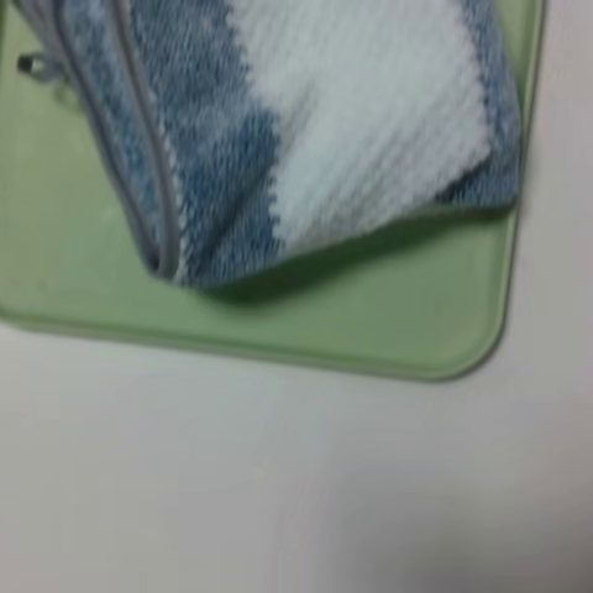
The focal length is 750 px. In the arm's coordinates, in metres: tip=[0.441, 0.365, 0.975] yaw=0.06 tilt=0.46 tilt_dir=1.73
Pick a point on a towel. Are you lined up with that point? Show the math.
Towel: at (269, 130)
Spot straight below the gripper: (294, 388)
Offset right in the image ~ -0.008 m
Offset up in the image ~ 0.109 m
Image right, in the arm's axes = (cos(yaw), sin(yaw)) = (cos(0.06), sin(0.06)) = (0.998, 0.060)
Image up, in the arm's axes = (-sin(yaw), cos(yaw)) = (-0.060, 0.998)
Move = offset right * image right + offset up * image up = -0.008 * (0.998, 0.060) + 0.109 * (-0.060, 0.998) = (-0.015, 0.108) m
Goal = tip + move = (0.441, 0.365) + (-0.015, 0.108) = (0.426, 0.473) m
Distance to move = sqrt((-0.015)**2 + 0.108**2) = 0.109 m
Lined up (within 0.02 m)? 0.109 >= 0.02, so no
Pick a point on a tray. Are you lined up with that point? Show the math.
Tray: at (407, 302)
Spot straight below the gripper: (294, 388)
Offset right in the image ~ 0.056 m
Offset up in the image ~ 0.042 m
Image right, in the arm's axes = (cos(yaw), sin(yaw)) = (cos(0.06), sin(0.06)) = (0.998, 0.060)
Image up, in the arm's axes = (-sin(yaw), cos(yaw)) = (-0.060, 0.998)
Move = offset right * image right + offset up * image up = 0.056 * (0.998, 0.060) + 0.042 * (-0.060, 0.998) = (0.053, 0.045) m
Goal = tip + move = (0.441, 0.365) + (0.053, 0.045) = (0.494, 0.410) m
Distance to move = sqrt(0.053**2 + 0.045**2) = 0.070 m
Lined up (within 0.02 m)? 0.070 >= 0.02, so no
